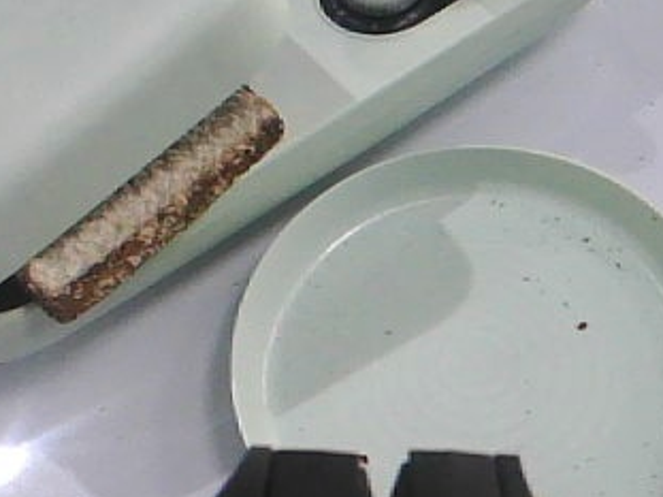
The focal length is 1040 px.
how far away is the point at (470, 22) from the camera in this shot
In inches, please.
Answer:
16.5
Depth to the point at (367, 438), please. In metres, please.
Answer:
0.385
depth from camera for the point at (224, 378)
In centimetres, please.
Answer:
41.1
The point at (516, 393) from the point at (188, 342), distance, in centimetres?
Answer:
13.2
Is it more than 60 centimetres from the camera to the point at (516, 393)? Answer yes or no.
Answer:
no
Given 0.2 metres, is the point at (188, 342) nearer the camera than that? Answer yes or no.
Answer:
no
